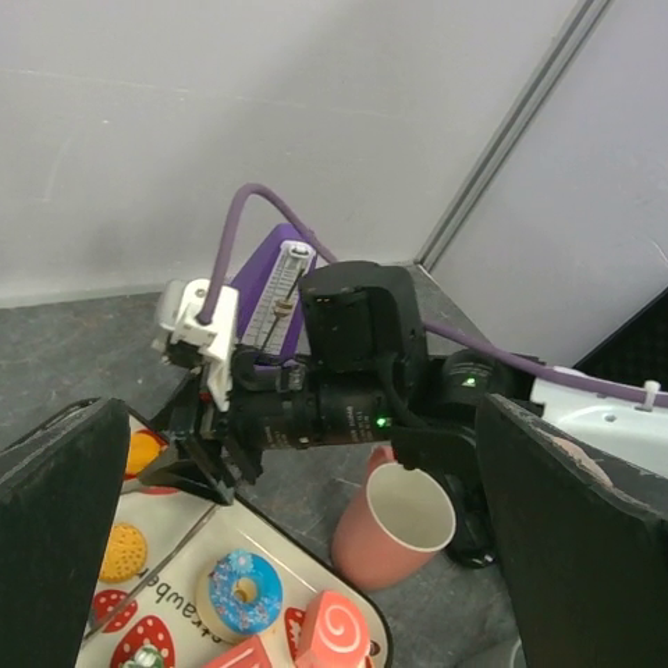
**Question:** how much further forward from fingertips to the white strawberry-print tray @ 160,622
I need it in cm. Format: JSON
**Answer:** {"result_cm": 4.1}

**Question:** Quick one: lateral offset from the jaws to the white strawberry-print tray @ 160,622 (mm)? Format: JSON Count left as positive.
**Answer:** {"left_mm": 109}

